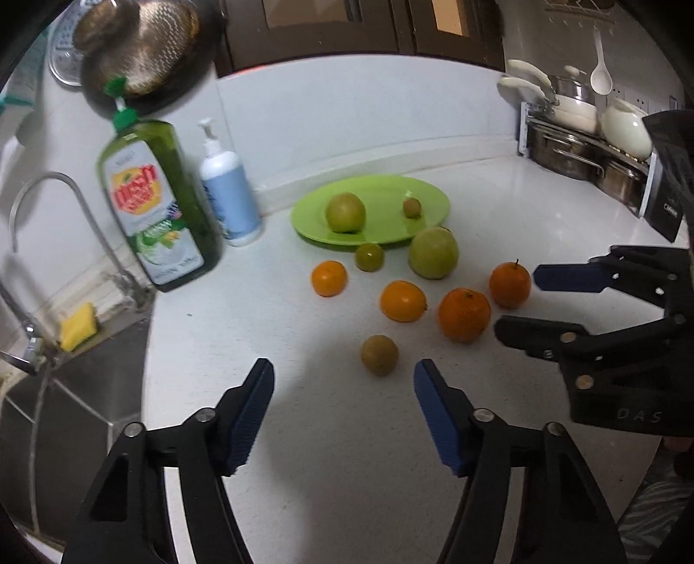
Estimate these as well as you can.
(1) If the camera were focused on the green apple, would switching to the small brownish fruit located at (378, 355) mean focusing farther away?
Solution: no
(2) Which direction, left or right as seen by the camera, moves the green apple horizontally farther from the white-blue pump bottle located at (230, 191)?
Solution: right
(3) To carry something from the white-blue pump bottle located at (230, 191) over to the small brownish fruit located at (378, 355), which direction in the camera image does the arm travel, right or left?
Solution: right
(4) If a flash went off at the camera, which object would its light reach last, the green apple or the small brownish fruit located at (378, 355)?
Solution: the green apple
